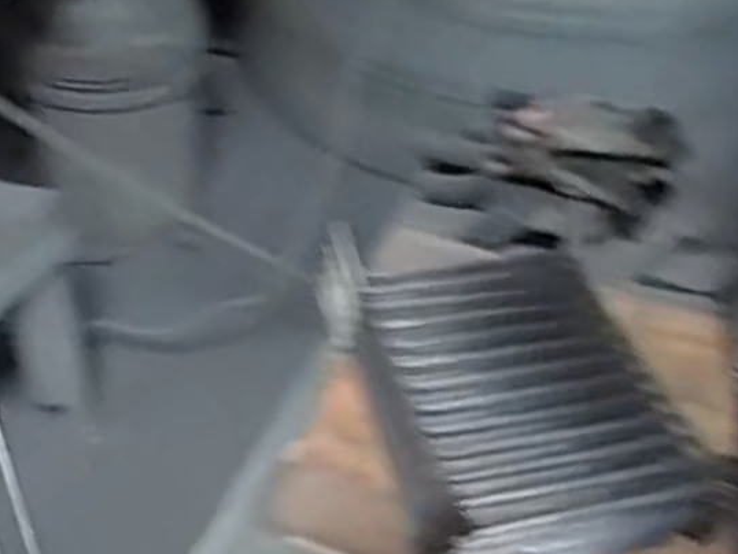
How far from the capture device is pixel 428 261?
37.41 inches

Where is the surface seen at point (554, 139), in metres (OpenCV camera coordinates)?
(0.181, -0.134, 0.944)

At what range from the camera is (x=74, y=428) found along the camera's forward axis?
4.260 feet

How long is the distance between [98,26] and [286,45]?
0.56 m

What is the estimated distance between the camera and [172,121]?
1671 mm

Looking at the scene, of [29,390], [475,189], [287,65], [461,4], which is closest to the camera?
[475,189]

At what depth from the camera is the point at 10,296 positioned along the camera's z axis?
46.97 inches

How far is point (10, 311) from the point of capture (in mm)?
1208

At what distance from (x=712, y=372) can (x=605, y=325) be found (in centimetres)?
16.0

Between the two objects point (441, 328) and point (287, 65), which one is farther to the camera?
point (287, 65)

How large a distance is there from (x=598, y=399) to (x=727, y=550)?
0.445 ft

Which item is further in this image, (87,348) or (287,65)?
(287,65)

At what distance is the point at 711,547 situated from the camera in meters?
0.68

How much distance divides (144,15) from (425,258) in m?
0.74

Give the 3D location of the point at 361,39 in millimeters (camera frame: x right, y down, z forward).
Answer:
(-14, -442, 1787)

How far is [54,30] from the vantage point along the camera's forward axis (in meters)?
1.41

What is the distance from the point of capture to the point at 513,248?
94.5cm

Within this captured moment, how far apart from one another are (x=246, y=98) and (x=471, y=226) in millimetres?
1078

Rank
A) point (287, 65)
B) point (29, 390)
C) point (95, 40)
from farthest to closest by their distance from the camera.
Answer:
point (287, 65) → point (95, 40) → point (29, 390)

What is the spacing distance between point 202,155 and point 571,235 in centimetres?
100.5

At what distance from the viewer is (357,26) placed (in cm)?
176.3

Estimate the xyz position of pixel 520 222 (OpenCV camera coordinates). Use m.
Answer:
(0.144, -0.051, 0.915)

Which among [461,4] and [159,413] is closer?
[159,413]
